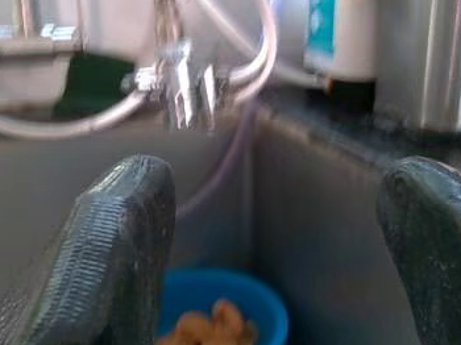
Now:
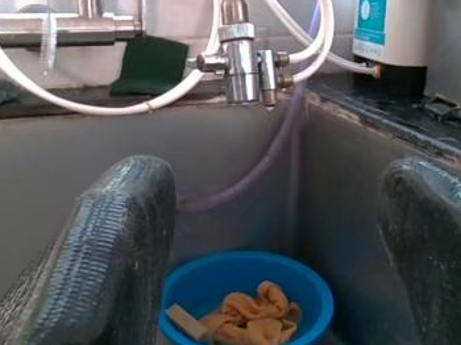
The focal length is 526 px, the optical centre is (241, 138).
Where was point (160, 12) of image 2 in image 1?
[103, 27]
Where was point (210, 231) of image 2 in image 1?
hidden
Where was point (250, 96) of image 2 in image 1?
[189, 117]
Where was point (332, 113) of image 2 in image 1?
[282, 129]
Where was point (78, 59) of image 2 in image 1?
[16, 79]
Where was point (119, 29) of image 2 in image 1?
[57, 47]
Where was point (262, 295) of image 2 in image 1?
[217, 316]
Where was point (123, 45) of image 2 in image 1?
[66, 62]
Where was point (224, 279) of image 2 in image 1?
[177, 301]
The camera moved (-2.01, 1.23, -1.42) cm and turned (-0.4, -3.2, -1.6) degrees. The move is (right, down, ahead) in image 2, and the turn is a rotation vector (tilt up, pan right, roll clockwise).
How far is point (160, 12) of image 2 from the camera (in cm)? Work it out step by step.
Match in image 1: (103, 27)
Lens distortion: small
Without the rotation = (103, 27) rotated by (0.4, 3.2, 1.6) degrees = (137, 21)
Parallax in x = 137 - 160 = -23 px
Pixels from centre = 137 - 241 = -104 px
Depth = (focal length * move right - pixels from centre * move ahead) / parallax = (526 * (-2.01) - (-104) * (-1.42)) / (-23) = (-1057.26 - 147.68) / (-23) = -1204.94 / (-23) = 52.4 cm
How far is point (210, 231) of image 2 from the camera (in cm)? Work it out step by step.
Match in image 1: hidden, so can't triangulate
Estimated depth: about 54.5 cm
